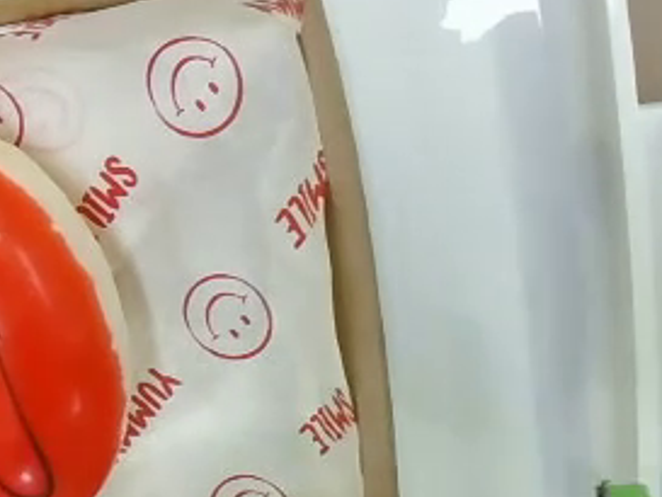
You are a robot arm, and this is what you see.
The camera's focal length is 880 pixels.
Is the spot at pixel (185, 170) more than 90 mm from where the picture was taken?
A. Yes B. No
A
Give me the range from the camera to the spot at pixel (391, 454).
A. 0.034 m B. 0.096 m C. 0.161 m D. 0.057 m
C
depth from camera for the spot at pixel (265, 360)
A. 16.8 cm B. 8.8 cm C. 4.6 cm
A
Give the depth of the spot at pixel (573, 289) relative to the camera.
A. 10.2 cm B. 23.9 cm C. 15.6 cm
C
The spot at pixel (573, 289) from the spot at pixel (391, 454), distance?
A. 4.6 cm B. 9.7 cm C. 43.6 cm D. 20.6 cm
A
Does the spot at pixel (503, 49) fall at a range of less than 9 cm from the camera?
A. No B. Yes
A
